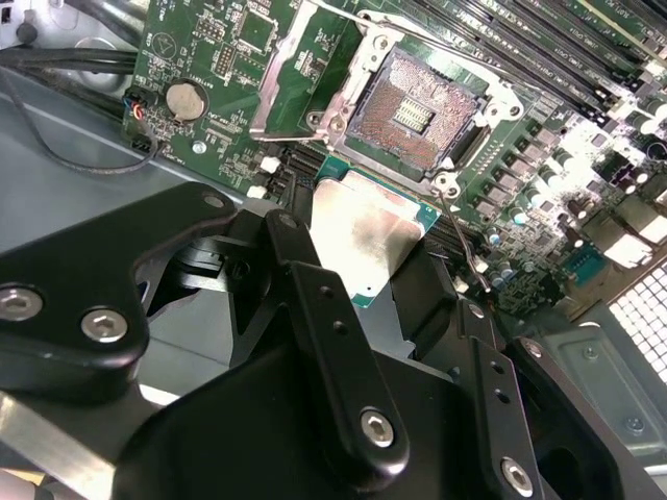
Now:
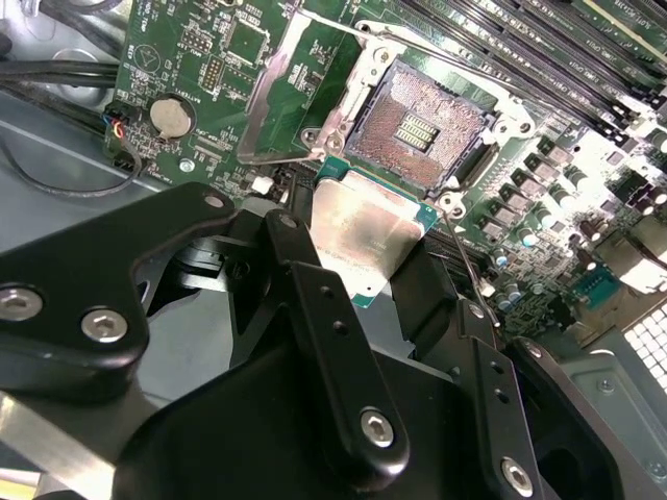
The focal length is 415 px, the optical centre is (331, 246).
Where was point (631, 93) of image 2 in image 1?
[611, 77]
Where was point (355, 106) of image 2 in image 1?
[357, 91]
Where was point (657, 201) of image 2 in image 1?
[638, 180]
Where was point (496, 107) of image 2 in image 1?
[487, 92]
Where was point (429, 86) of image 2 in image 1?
[425, 72]
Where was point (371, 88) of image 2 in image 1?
[371, 73]
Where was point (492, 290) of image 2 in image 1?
[485, 266]
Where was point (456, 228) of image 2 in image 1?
[452, 208]
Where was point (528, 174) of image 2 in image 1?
[518, 155]
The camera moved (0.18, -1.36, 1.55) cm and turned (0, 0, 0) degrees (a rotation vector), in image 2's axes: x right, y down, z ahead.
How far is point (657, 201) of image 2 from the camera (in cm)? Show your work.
In image 1: (638, 180)
Lens distortion: small
Without the rotation = (638, 180) rotated by (0, 0, 0) degrees = (638, 180)
Parallax in y = 180 − 201 = -21 px
Pixels from centre = 180 − 246 = -66 px
Depth = (focal length × move down − pixels from centre × move ahead) / parallax = (415 × (-1.36) − (-66) × 1.55) / (-21) = (-564.4 − (-102.3)) / (-21) = -462.1 / (-21) = 22.0 cm
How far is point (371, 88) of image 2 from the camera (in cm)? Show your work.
In image 1: (371, 73)
Lens distortion: small
Without the rotation = (371, 73) rotated by (0, 0, 0) degrees = (371, 73)
Parallax in y = 73 − 88 = -15 px
Pixels from centre = 73 − 246 = -173 px
Depth = (focal length × move down − pixels from centre × move ahead) / parallax = (415 × (-1.36) − (-173) × 1.55) / (-15) = (-564.4 − (-268.15)) / (-15) = -296.25 / (-15) = 19.8 cm
